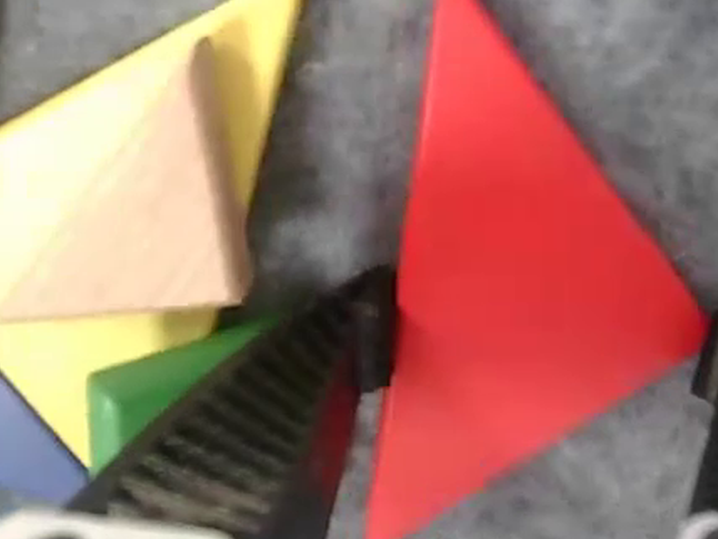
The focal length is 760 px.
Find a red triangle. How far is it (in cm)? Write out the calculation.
Location: (542, 306)
Edge pixels: (401, 259), (689, 296)
Apparent size = sqrt((689 - 401)^2 + (296 - 259)^2) = 290 px
Physical size ≈ 4.3 cm
Depth = focal length * physical size / apparent size = 760 * 4.3 / 290 = 11.3 cm
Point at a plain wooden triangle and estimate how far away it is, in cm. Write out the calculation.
Location: (151, 239)
Edge pixels: (95, 176), (247, 287)
Apparent size = sqrt((247 - 95)^2 + (287 - 176)^2) = 188 px
Physical size ≈ 2.5 cm
Depth = focal length * physical size / apparent size = 760 * 2.5 / 188 = 10.1 cm
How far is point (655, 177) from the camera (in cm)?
11.2
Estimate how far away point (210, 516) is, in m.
0.079
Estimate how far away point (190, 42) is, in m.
0.100
